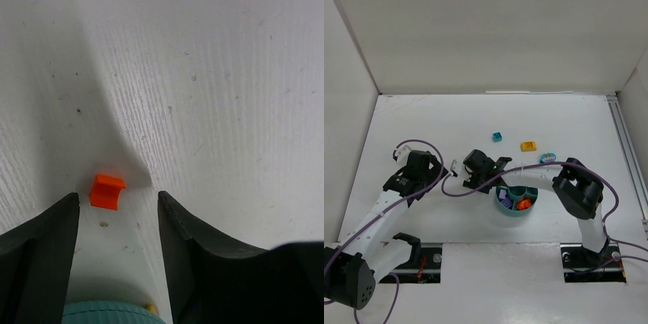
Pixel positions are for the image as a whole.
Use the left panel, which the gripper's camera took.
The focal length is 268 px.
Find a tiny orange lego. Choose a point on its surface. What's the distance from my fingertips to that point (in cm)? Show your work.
Where the fingertips would meet: pixel (118, 198), depth ≈ 14.9 cm
Tiny orange lego: pixel (107, 191), depth ≈ 14.9 cm
Forward = object depth − fingertip depth = 14.9 − 14.9 = 0.0 cm
Right of the fingertips ≈ -0.6 cm
Down from the fingertips ≈ -0.4 cm
Straight-line distance = √(forward² + right² + down²) = √(0.0² + (-0.6)² + (-0.4)²) = 0.7 cm
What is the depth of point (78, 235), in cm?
16.2
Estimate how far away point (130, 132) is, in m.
0.143
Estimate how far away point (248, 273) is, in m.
0.044
